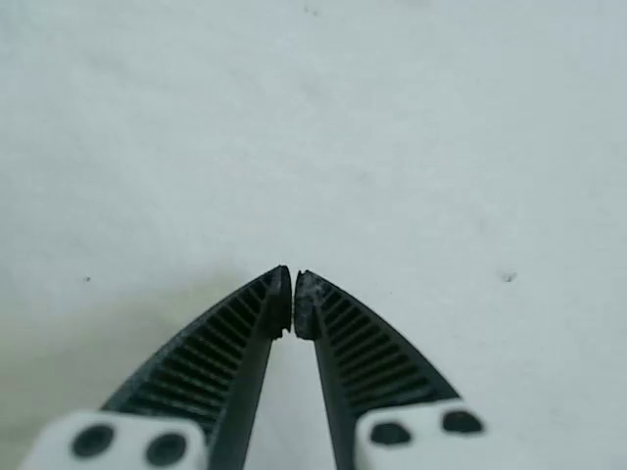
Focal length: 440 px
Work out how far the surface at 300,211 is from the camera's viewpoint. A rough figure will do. Looks like 15 cm.
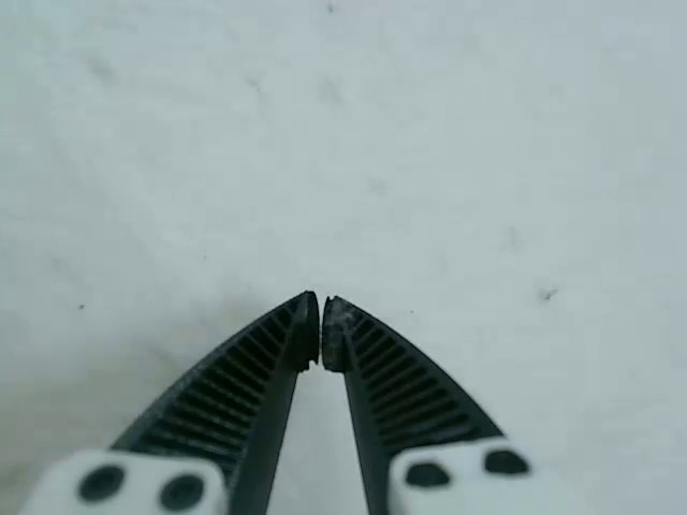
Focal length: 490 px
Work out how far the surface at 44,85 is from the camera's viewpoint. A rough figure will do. Looks like 14 cm.
